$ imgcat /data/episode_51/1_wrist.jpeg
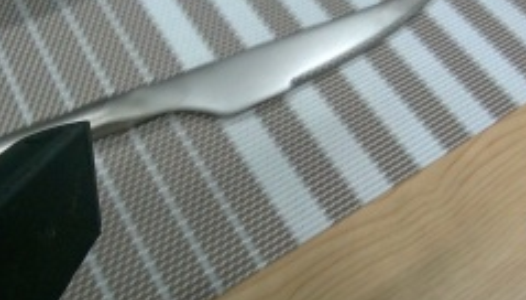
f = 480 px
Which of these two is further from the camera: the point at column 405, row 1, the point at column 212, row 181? the point at column 405, row 1
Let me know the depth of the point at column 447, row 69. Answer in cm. 16.7 centimeters
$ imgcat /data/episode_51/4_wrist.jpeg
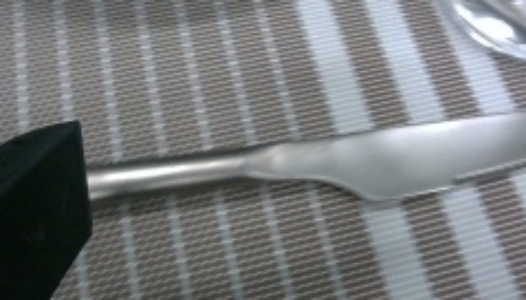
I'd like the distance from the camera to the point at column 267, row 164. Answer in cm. 13.2 centimeters
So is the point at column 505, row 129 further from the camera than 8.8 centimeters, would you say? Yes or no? yes
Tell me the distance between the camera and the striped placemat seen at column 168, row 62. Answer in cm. 15.0 centimeters
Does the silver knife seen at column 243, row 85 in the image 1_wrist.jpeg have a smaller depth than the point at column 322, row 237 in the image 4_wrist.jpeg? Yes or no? no
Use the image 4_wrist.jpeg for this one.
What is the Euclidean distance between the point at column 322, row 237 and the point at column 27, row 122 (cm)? 9.2 centimeters
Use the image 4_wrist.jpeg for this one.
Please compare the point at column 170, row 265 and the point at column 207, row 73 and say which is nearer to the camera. the point at column 170, row 265
